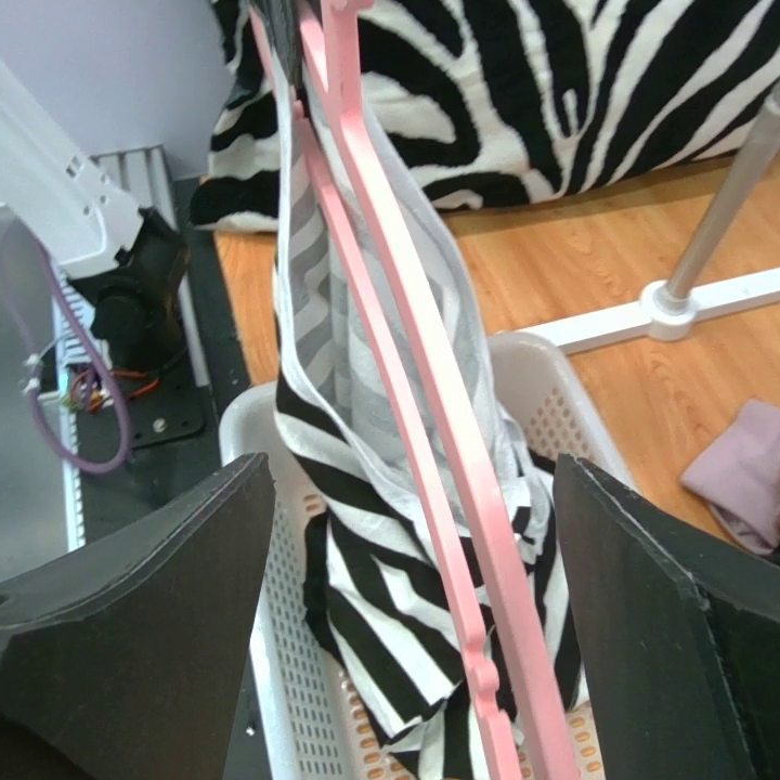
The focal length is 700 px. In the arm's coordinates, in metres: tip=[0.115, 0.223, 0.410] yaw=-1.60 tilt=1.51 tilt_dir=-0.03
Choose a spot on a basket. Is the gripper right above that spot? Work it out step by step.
Basket: pixel (322, 745)
Spot straight below the gripper: (384, 750)
Error right in the image ~ -0.039 m
Error up in the image ~ 0.000 m
Image right, in the arm's axes = (cos(yaw), sin(yaw)) = (cos(-1.60), sin(-1.60)) = (-0.029, -1.000)
Image up, in the arm's axes = (-sin(yaw), cos(yaw)) = (1.000, -0.029)
Move = error right * image right + error up * image up = -0.039 * (-0.029, -1.000) + 0.000 * (1.000, -0.029) = (0.001, 0.039) m
Goal = tip + move = (0.115, 0.223) + (0.001, 0.039) = (0.116, 0.262) m
Length of the move = sqrt(0.001**2 + 0.039**2) = 0.039 m
Lined up (within 0.02 m)? 0.039 >= 0.02, so no
